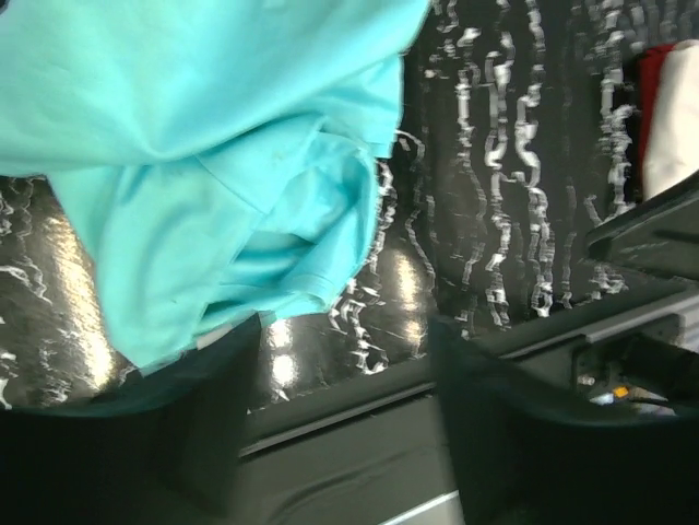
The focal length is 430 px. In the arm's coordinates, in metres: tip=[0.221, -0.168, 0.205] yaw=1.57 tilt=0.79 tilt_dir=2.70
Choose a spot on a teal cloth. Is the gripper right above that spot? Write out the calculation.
Teal cloth: at (204, 136)
Going straight down, the gripper lands at: (248, 252)
Gap right in the picture: about -0.033 m
Gap up in the picture: about 0.075 m
Picture right, in the arm's axes = (cos(yaw), sin(yaw)) = (cos(1.57), sin(1.57)) = (0.001, 1.000)
Picture up, in the arm's axes = (-sin(yaw), cos(yaw)) = (-1.000, 0.001)
Move = gap right * picture right + gap up * picture up = -0.033 * (0.001, 1.000) + 0.075 * (-1.000, 0.001) = (-0.075, -0.033) m
Target = tip + move = (0.221, -0.168) + (-0.075, -0.033) = (0.146, -0.201) m
Length of the move = sqrt((-0.075)^2 + (-0.033)^2) = 0.082 m
Lined up (within 0.02 m)? 0.082 >= 0.02, so no
